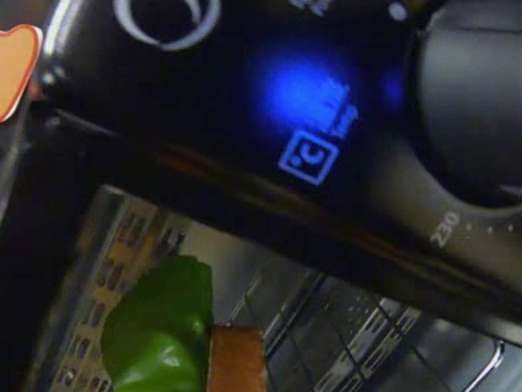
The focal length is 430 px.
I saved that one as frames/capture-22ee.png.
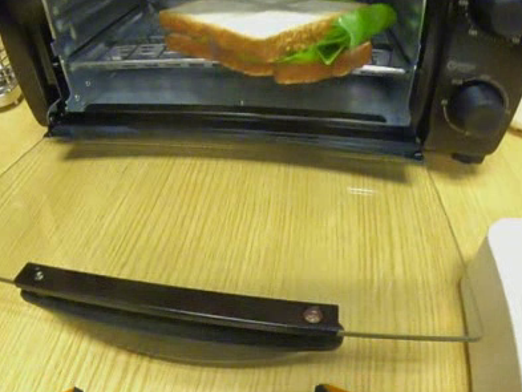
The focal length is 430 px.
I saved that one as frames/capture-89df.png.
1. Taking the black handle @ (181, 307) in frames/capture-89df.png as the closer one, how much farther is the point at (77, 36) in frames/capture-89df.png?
11.5 cm
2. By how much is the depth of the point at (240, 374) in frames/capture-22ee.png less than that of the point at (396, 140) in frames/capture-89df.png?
16.2 cm
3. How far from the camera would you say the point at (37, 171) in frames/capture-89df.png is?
28.8 cm
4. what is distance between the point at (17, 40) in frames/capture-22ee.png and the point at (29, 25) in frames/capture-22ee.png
2.6 cm
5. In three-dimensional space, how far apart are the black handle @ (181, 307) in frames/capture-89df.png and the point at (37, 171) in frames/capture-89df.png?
19.5 cm
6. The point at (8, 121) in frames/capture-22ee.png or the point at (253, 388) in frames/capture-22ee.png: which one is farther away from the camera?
the point at (8, 121) in frames/capture-22ee.png
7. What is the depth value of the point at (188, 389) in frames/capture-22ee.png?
10.2 cm
